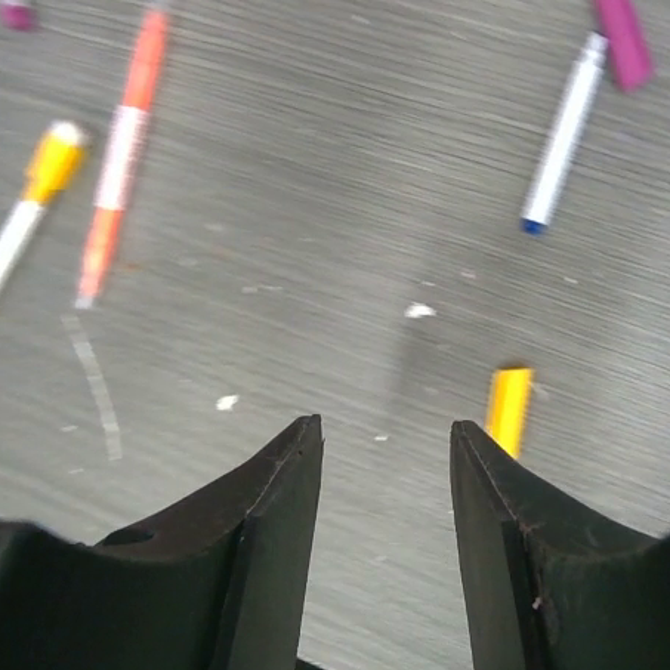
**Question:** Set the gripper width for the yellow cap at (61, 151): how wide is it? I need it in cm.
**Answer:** Looks like 2.2 cm.

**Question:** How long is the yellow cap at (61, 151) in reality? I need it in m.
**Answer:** Maybe 0.043 m.

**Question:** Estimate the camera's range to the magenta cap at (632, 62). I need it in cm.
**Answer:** The camera is 23.1 cm from the magenta cap at (632, 62).

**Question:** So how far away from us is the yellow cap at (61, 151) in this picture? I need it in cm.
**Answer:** The camera is 27.5 cm from the yellow cap at (61, 151).

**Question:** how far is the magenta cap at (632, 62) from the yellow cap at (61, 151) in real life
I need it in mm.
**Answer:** That's roughly 259 mm.

